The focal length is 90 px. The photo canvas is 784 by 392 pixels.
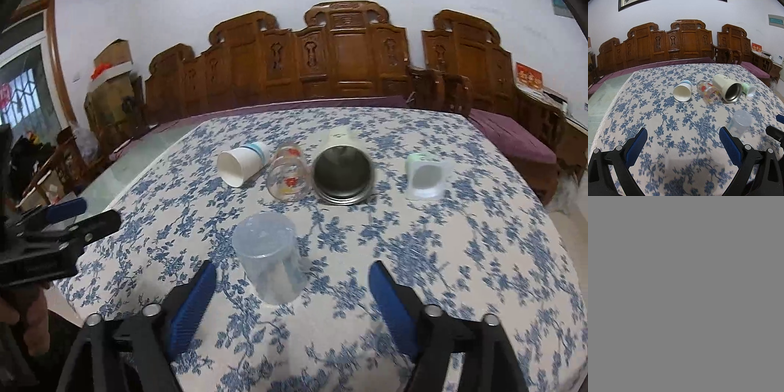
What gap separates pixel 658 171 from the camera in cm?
16.5

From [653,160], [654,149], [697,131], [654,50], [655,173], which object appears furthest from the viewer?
[654,50]

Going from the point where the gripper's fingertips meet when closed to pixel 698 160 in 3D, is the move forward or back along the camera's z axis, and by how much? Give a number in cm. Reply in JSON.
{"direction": "forward", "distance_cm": 6.1}

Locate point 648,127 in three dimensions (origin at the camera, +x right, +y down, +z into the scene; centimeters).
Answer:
(-12.1, 9.5, 27.1)

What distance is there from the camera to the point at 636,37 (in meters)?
1.07

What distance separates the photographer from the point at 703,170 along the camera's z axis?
0.550 feet

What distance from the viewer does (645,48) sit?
1171mm

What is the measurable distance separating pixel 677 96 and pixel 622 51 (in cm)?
147.7

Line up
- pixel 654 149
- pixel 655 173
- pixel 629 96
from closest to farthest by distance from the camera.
pixel 655 173
pixel 654 149
pixel 629 96

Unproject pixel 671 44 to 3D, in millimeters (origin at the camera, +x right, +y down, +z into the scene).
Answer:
(-209, -798, 1195)

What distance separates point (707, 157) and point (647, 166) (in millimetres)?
155

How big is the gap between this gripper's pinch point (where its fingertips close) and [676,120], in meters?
0.17

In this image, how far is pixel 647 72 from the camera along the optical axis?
66.1 cm

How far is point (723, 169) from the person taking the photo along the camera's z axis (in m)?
0.16

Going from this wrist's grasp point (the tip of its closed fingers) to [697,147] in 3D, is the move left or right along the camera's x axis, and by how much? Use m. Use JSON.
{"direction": "right", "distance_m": 0.036}

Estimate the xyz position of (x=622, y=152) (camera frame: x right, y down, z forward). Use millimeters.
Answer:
(-56, 48, 57)

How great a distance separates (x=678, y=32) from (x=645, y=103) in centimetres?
125.3

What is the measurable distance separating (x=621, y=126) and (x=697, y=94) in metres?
0.34

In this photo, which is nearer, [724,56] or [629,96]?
[629,96]

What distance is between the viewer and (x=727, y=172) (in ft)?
0.50

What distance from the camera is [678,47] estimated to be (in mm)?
1227

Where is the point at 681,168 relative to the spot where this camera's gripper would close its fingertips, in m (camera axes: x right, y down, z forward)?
(-0.007, 0.126, 0.045)

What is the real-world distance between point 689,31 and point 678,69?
0.93 m

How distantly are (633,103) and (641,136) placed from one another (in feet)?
1.08

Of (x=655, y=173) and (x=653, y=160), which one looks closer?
(x=655, y=173)

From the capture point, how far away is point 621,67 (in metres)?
1.23

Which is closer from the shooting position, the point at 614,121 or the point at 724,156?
the point at 724,156
